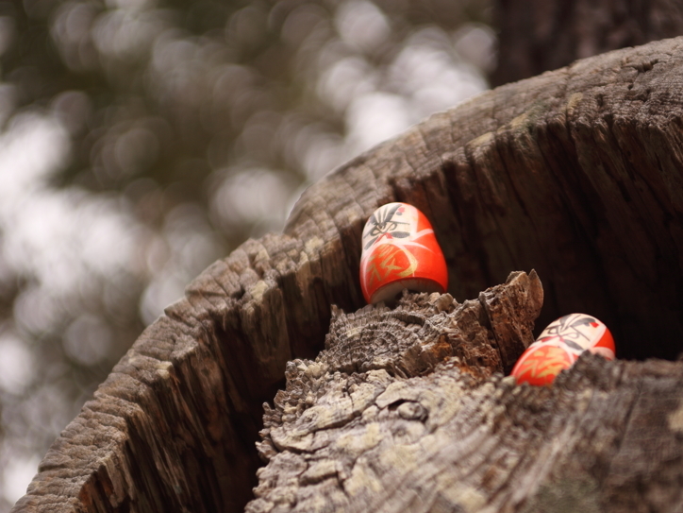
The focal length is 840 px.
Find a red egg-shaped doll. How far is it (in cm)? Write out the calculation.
Location: (562, 349)
Opposite edges: (511, 375), (606, 326)
Size in the image = sqrt((606 - 511)**2 + (375 - 326)**2) = 107 px
Real size ~ 4.0 cm
Distance = focal length * real size / size in the image = 840 * 4.0 / 107 = 31.4 cm
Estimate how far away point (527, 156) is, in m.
0.382
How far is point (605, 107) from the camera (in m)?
0.361
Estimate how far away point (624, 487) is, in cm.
22.2
